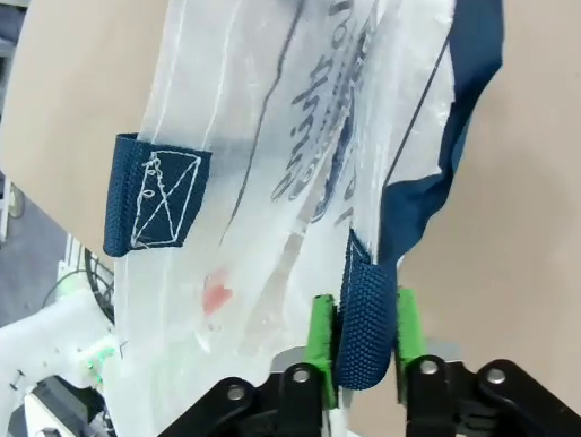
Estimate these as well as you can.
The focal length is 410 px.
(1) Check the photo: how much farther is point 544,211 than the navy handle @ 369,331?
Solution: 16.7 centimetres.
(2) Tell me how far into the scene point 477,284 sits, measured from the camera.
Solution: 30.9 centimetres.
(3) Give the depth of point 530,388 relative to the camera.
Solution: 8.0 centimetres.
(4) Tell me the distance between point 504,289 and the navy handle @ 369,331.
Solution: 24.0 centimetres.
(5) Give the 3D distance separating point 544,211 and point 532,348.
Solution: 11.4 centimetres.
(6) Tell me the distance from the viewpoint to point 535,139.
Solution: 28.1 centimetres.
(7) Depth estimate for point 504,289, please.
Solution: 30.0 centimetres.
